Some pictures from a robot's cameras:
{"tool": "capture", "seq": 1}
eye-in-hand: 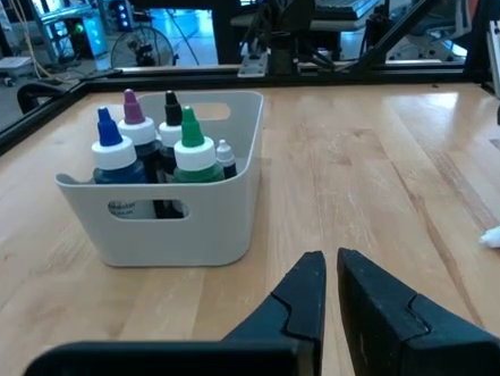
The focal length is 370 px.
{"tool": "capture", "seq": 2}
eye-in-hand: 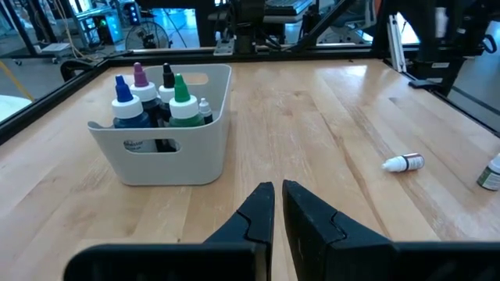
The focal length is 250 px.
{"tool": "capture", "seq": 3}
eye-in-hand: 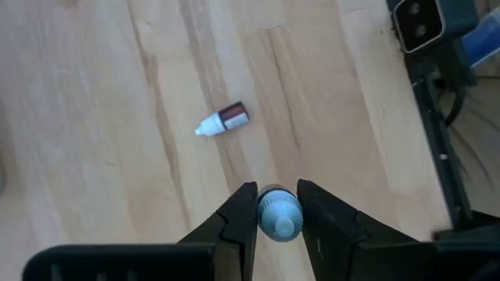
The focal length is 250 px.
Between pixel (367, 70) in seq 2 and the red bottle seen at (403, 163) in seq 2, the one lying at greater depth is pixel (367, 70) in seq 2.
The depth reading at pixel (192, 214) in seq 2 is two hundred fifty-seven millimetres.
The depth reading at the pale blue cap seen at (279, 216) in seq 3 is eighty-three millimetres.
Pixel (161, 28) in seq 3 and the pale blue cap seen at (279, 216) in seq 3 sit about two hundred twenty millimetres from each other.
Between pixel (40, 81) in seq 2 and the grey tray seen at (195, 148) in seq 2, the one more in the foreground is the grey tray seen at (195, 148) in seq 2.
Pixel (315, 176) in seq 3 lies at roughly two hundred twenty-four millimetres from the camera.
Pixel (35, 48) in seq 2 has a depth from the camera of three thousand three hundred ninety-four millimetres.
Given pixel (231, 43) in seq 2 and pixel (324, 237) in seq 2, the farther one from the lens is pixel (231, 43) in seq 2.
